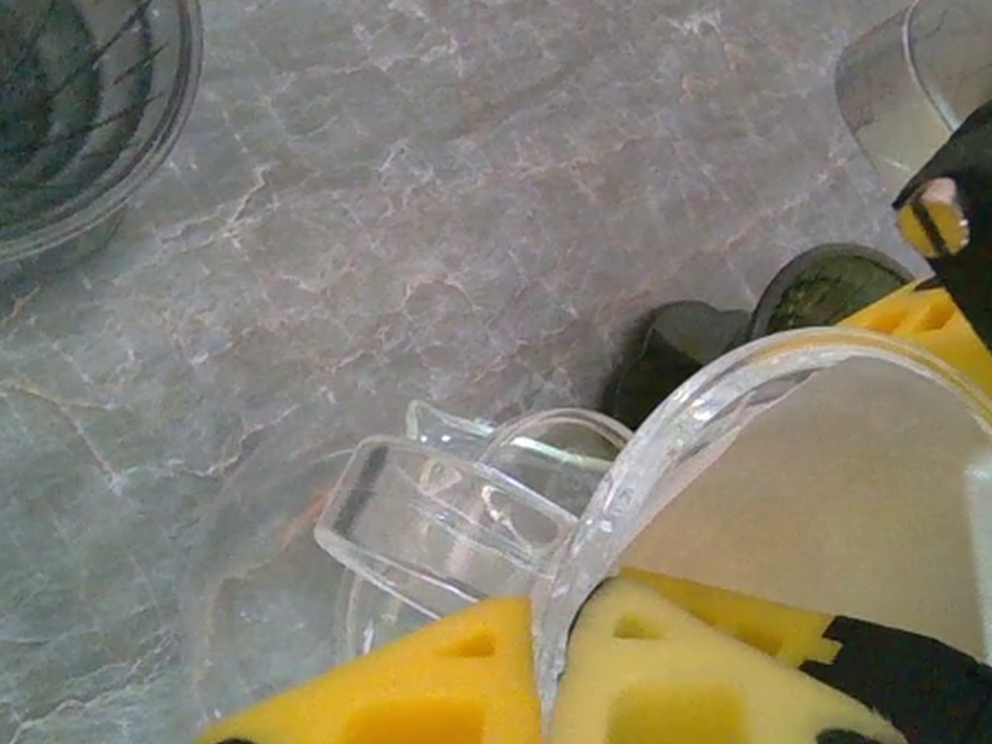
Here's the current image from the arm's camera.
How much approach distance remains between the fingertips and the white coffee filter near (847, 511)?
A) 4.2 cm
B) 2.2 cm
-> A)
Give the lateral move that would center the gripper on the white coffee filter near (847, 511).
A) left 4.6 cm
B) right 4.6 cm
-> B)
